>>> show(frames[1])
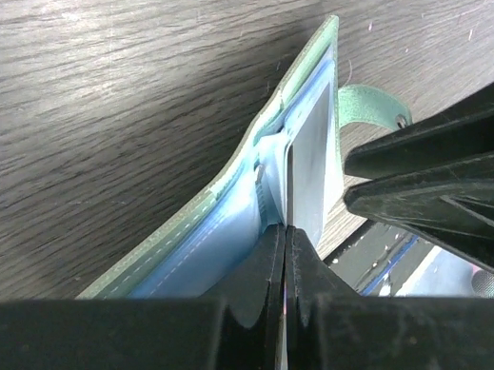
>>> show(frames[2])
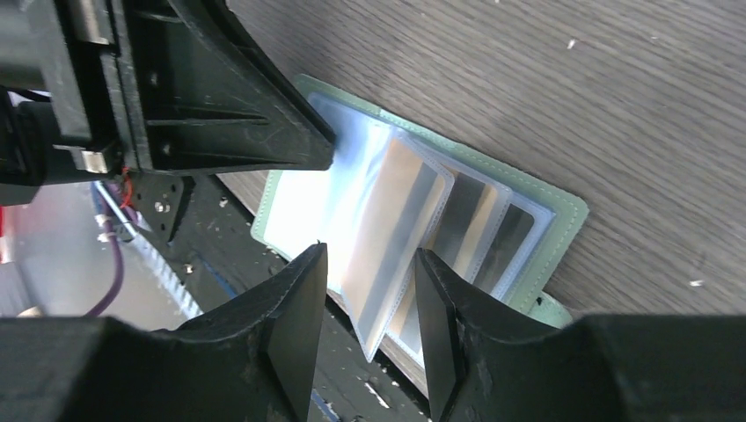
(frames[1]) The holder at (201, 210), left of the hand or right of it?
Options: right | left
left
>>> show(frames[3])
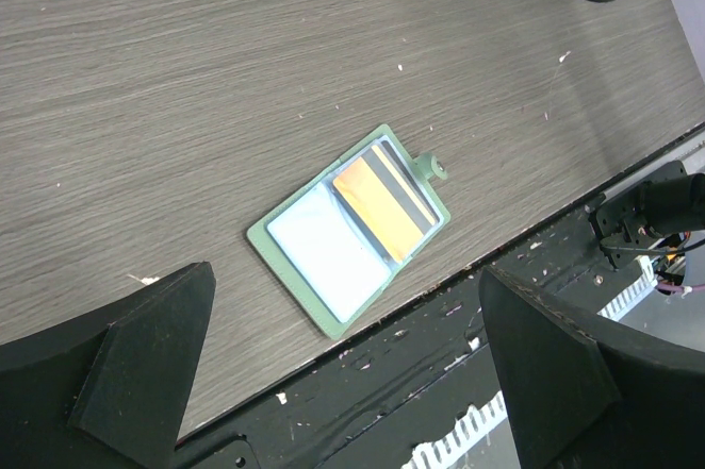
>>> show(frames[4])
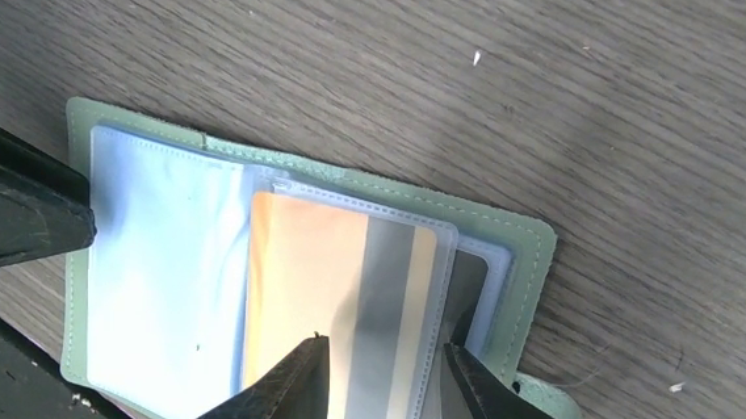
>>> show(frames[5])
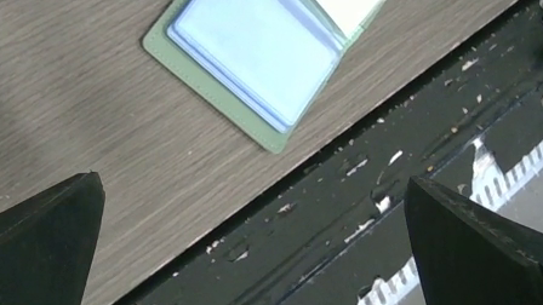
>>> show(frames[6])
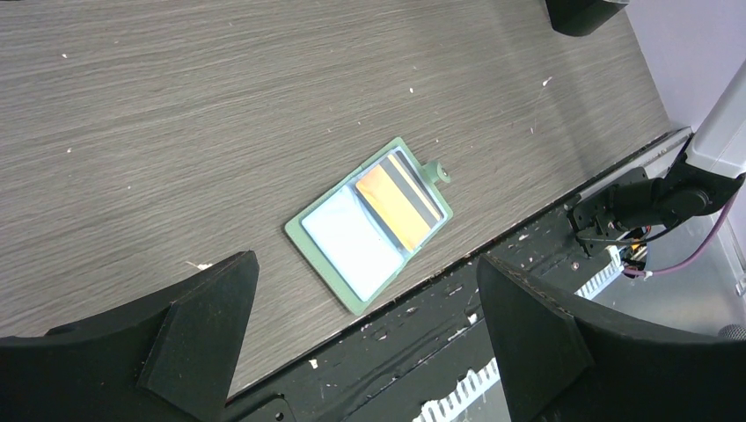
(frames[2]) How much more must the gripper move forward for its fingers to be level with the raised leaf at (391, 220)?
1.8 centimetres
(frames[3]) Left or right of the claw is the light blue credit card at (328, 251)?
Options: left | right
left
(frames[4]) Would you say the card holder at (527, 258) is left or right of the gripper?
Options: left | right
right
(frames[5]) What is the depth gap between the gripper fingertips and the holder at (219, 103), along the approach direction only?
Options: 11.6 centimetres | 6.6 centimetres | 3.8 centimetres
11.6 centimetres
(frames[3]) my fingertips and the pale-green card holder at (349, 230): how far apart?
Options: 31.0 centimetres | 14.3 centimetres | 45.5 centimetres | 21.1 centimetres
21.1 centimetres
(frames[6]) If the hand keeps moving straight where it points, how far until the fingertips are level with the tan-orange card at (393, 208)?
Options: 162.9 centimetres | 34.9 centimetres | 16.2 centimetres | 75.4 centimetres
16.2 centimetres
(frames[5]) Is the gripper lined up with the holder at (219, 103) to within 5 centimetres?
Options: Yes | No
No
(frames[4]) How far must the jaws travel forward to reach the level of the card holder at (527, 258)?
1.6 centimetres
